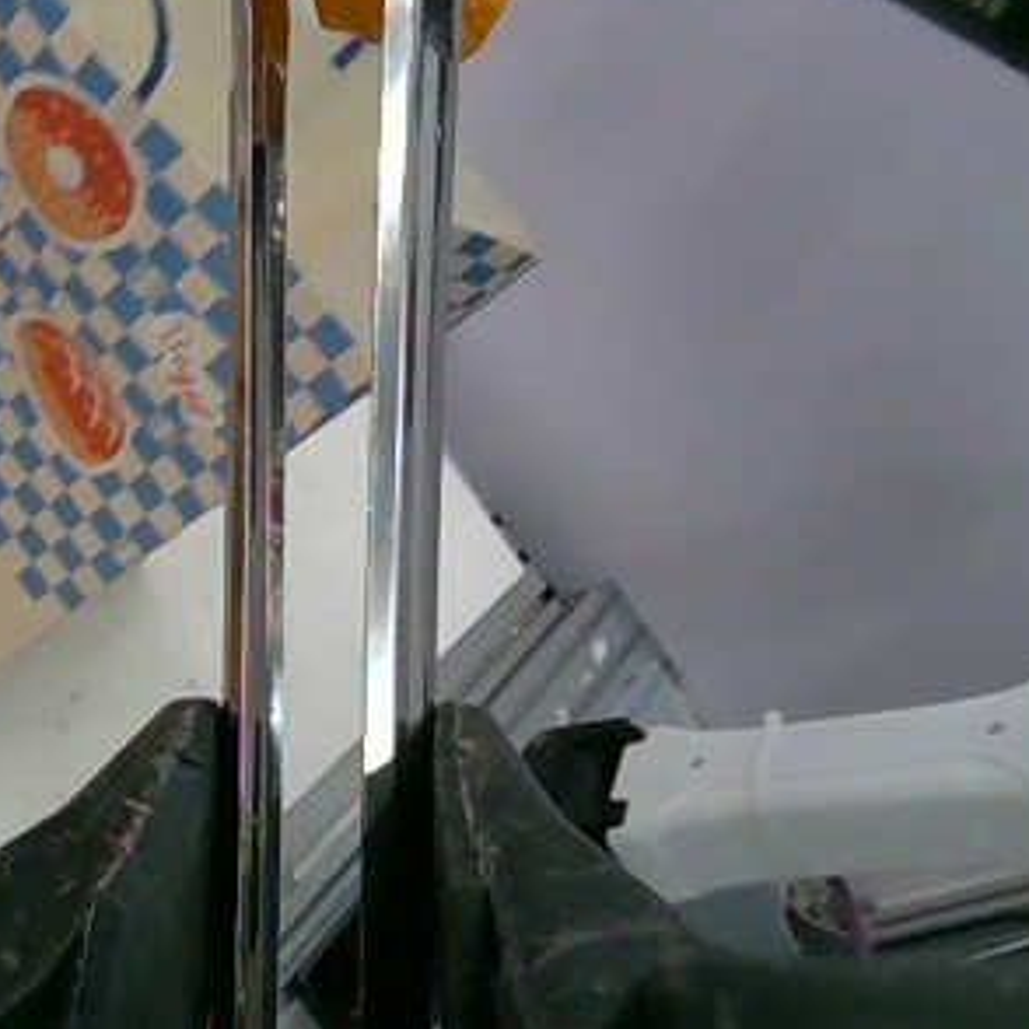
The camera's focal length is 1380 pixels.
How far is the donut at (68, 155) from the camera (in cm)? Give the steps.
Real size ≈ 4.7 cm
Edges: (32, 84), (110, 240)
Size in the image = √((110 − 32)² + (240 − 84)²) = 174 px
Distance = focal length × real size / size in the image = 1380 × 4.7 / 174 = 37.3 cm
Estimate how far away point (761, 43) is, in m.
0.712
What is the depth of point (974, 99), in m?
0.669
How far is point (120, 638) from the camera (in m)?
0.644
